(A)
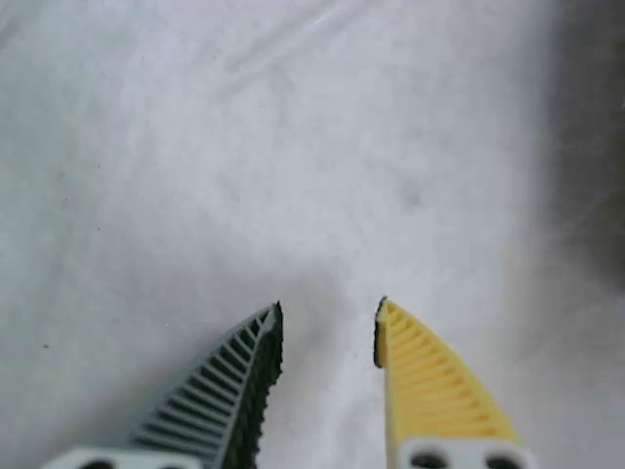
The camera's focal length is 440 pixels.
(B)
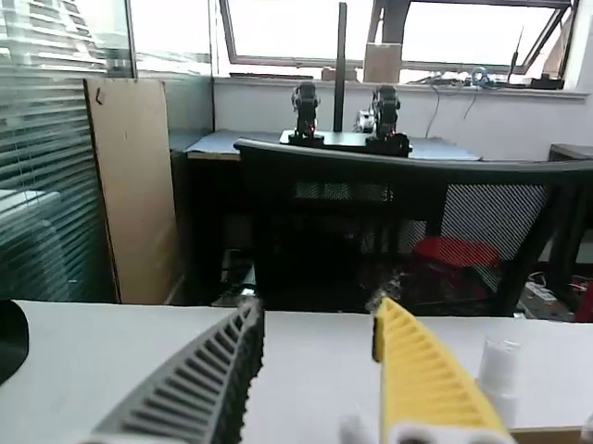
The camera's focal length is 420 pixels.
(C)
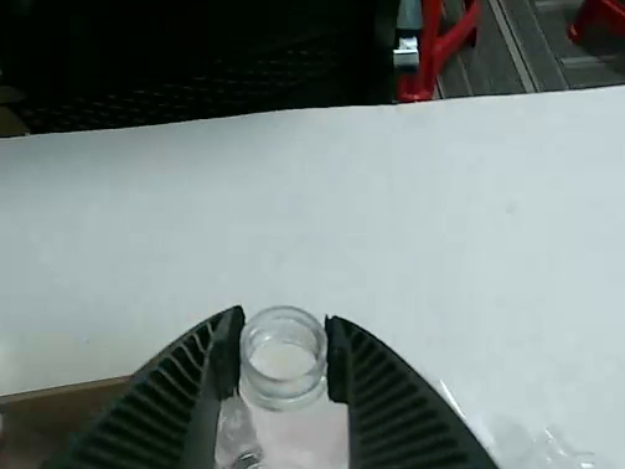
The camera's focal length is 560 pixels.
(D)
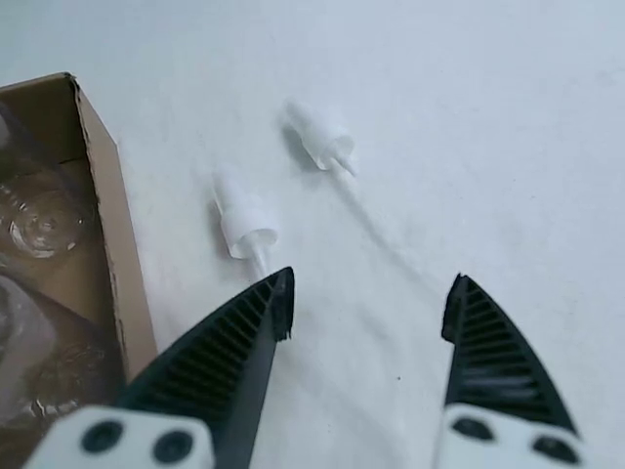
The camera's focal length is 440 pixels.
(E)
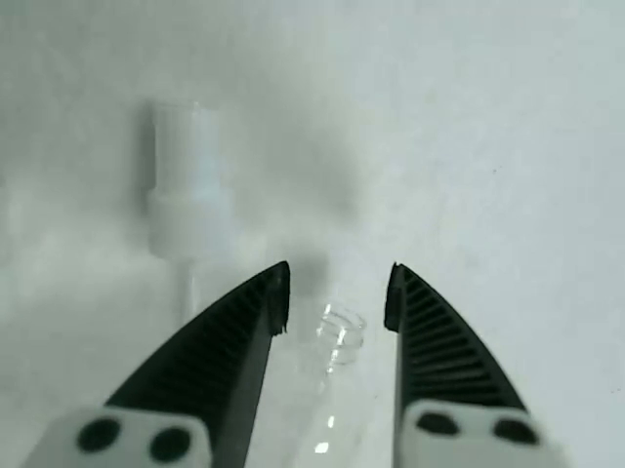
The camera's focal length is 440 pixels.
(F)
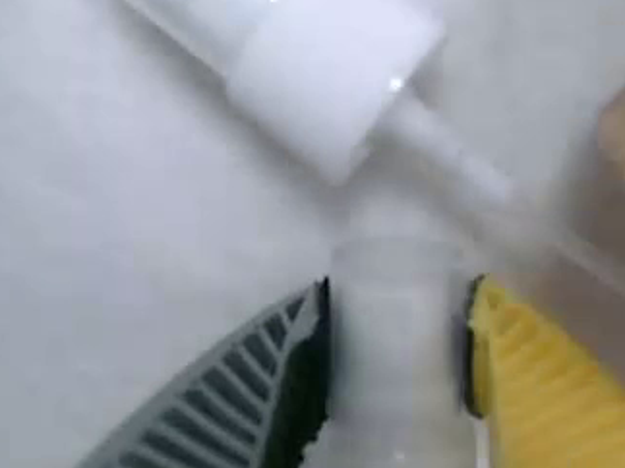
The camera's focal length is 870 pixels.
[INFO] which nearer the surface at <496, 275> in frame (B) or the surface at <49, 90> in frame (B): the surface at <496, 275> in frame (B)
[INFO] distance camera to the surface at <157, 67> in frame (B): 1459 mm
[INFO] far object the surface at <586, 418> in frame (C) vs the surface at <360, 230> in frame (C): the surface at <360, 230> in frame (C)
